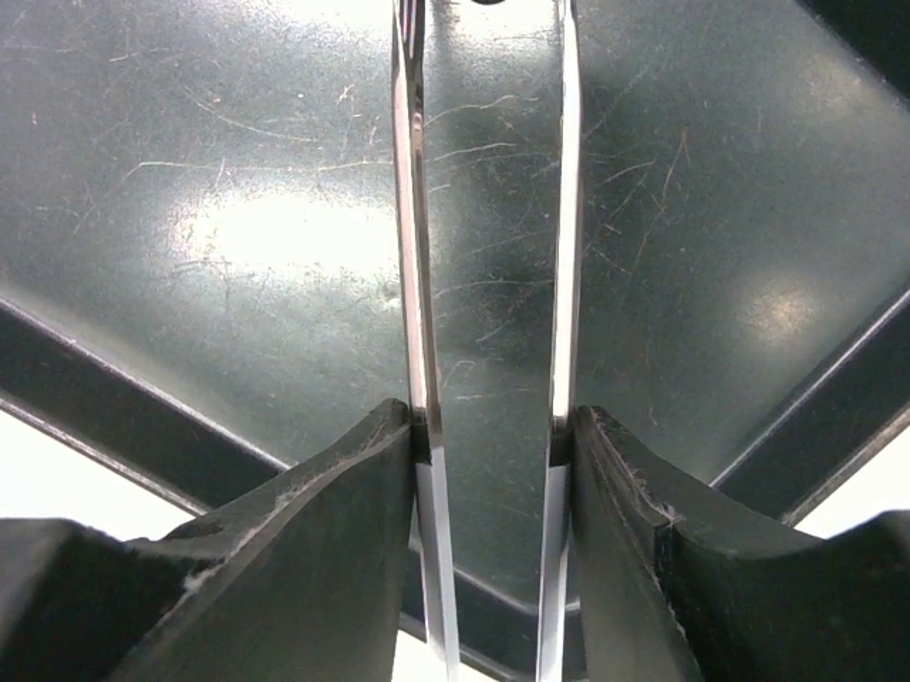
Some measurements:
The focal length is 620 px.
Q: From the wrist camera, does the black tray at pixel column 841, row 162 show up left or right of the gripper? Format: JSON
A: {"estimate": "right"}
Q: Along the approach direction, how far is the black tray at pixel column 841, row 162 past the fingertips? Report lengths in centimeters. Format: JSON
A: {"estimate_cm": 7.0}
